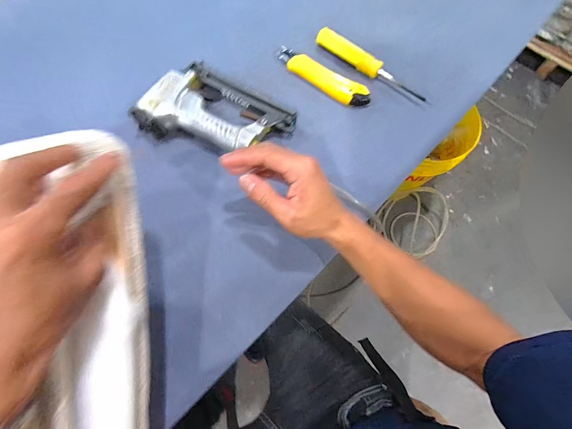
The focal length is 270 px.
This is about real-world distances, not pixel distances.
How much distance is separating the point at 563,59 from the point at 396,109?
1.519m

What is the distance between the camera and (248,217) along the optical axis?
36.3 cm

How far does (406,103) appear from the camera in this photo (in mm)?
421

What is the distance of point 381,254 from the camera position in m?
0.292

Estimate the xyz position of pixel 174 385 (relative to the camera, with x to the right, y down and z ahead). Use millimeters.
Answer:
(-124, 191, 306)

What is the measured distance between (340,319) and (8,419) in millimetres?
976

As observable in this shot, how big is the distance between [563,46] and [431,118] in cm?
146.8

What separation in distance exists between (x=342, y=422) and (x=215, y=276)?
327mm

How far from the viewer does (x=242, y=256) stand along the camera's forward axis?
349mm

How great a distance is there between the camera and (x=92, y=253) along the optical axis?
7.62 inches

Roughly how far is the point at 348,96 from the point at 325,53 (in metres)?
0.099

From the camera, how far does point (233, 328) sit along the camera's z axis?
326 millimetres

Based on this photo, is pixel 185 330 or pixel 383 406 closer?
pixel 185 330

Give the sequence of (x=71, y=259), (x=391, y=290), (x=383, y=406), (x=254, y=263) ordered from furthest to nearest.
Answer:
(x=383, y=406)
(x=254, y=263)
(x=391, y=290)
(x=71, y=259)

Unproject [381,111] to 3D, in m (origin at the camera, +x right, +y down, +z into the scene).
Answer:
(0.145, -0.157, 0.414)

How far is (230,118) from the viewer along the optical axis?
405mm

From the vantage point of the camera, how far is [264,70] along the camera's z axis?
1.443ft

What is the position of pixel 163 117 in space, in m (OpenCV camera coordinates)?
(-0.165, -0.131, 0.369)

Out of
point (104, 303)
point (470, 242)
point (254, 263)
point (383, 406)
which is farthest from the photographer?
point (470, 242)

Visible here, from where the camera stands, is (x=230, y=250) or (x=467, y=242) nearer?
(x=230, y=250)

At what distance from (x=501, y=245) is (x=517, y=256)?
0.084 metres

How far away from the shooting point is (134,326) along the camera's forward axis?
0.226 metres

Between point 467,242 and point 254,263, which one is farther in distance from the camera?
point 467,242
